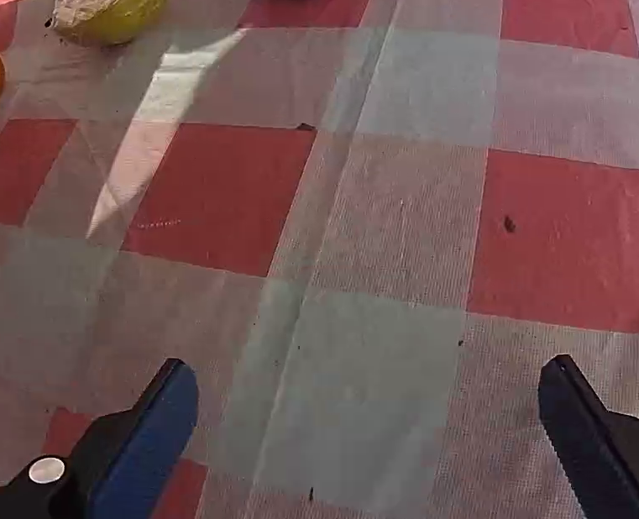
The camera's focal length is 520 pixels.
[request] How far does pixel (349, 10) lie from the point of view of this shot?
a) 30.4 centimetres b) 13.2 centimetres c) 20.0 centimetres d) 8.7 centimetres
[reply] c
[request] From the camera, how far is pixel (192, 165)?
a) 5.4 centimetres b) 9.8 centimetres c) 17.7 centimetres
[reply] c
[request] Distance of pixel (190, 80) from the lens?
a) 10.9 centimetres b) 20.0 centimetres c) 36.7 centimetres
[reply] b
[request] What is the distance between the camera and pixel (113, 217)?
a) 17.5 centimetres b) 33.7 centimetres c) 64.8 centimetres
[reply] a
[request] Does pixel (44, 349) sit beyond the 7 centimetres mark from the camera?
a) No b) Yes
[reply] b
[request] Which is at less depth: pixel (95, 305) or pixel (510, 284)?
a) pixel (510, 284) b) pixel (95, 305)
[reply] a
